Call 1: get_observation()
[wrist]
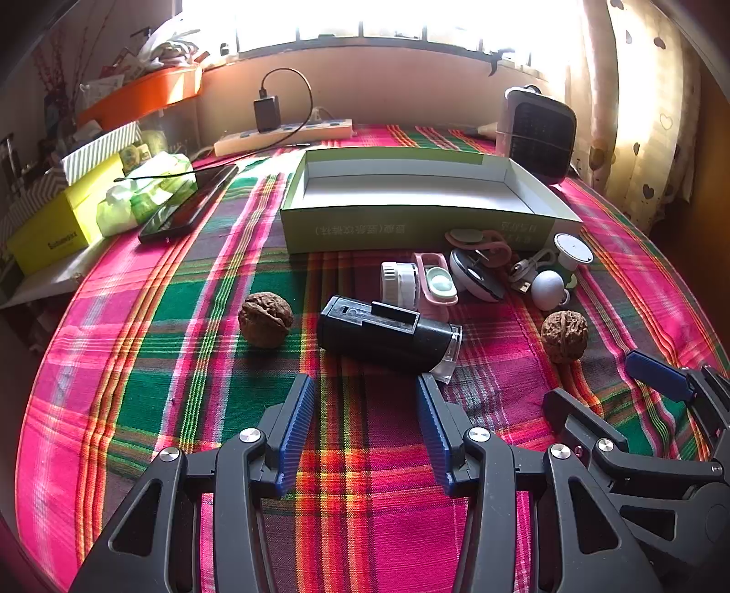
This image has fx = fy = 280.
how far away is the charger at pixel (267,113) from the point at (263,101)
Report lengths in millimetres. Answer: About 26 millimetres
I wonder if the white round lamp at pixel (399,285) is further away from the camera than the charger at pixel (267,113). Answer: No
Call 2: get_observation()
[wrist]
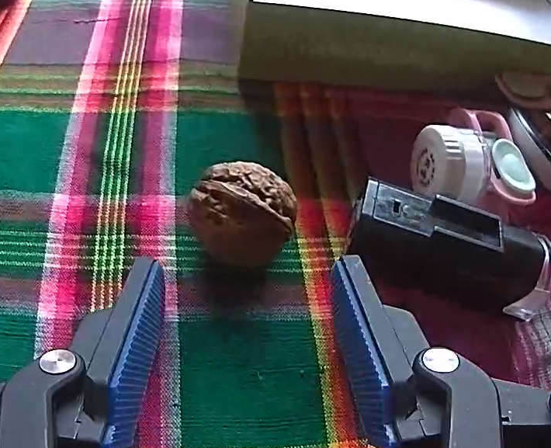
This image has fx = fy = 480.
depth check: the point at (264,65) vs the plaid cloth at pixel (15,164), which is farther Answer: The point at (264,65)
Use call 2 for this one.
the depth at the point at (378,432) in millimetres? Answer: About 78 millimetres
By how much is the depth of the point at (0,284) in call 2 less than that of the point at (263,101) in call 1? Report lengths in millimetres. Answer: 247 millimetres
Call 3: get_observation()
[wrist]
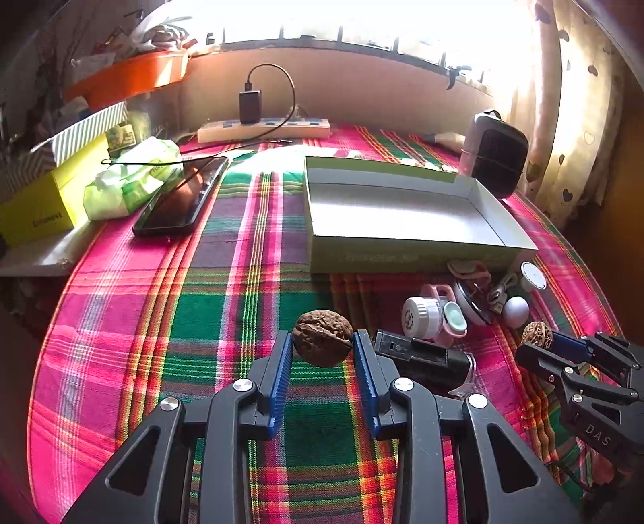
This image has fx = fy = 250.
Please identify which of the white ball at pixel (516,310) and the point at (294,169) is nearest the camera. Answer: The white ball at pixel (516,310)
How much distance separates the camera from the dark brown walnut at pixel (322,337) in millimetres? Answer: About 111 millimetres
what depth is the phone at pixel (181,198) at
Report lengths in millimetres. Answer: About 234 millimetres
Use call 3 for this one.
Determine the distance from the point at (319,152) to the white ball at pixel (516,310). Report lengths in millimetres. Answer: About 337 millimetres
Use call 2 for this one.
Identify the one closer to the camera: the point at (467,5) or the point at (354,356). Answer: The point at (354,356)
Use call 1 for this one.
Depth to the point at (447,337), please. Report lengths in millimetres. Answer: About 119 millimetres
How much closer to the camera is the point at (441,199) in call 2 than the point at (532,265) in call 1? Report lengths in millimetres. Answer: 40 millimetres
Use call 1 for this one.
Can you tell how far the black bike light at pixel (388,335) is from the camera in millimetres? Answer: About 121 millimetres
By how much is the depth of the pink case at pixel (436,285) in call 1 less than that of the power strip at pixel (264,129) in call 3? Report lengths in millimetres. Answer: 248 millimetres
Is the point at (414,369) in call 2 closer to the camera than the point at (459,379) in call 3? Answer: Yes
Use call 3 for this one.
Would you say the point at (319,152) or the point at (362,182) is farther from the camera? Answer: The point at (319,152)
